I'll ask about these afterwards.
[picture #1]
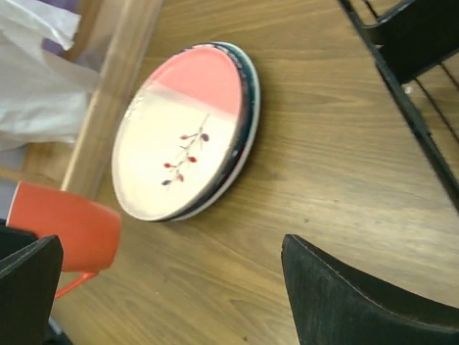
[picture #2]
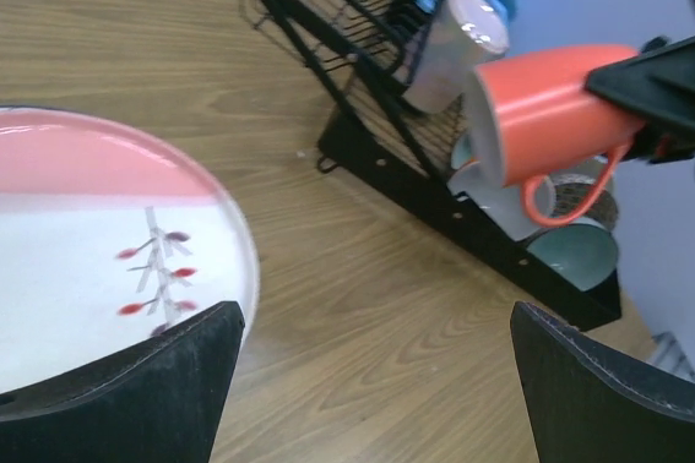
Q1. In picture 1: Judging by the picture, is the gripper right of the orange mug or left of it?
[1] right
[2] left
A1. 1

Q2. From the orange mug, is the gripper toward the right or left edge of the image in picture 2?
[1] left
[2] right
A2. 1

